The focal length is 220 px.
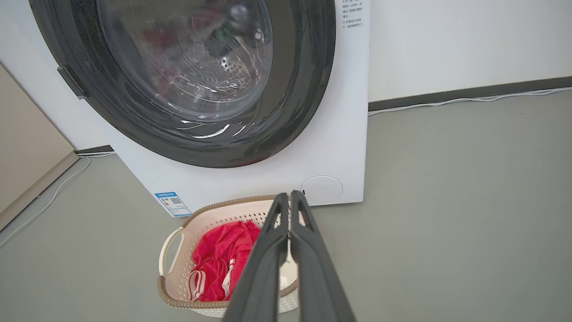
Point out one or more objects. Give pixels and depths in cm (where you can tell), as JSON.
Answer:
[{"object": "basket", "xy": [210, 222], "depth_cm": 54.1}, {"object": "beige panel", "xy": [27, 156]}]

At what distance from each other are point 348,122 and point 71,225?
1.096m

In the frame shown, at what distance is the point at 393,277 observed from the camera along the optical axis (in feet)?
1.489

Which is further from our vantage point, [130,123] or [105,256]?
[105,256]

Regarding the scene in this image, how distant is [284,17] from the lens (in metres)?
0.307

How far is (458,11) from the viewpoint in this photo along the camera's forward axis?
2.121ft

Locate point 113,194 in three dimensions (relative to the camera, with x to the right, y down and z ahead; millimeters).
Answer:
(-729, 140, 907)

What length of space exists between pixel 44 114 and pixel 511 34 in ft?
6.456

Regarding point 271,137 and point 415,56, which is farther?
point 415,56

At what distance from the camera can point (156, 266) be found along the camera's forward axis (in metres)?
0.598

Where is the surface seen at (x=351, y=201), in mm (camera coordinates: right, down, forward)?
(176, 107, 584)

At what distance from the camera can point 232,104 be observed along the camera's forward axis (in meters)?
0.435

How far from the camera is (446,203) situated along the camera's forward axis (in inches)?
21.67

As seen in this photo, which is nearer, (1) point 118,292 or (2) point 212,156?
(2) point 212,156

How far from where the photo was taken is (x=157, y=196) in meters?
0.630

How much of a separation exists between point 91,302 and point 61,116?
96.9 cm

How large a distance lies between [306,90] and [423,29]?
60.8 centimetres

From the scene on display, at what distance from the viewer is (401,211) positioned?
22.10 inches
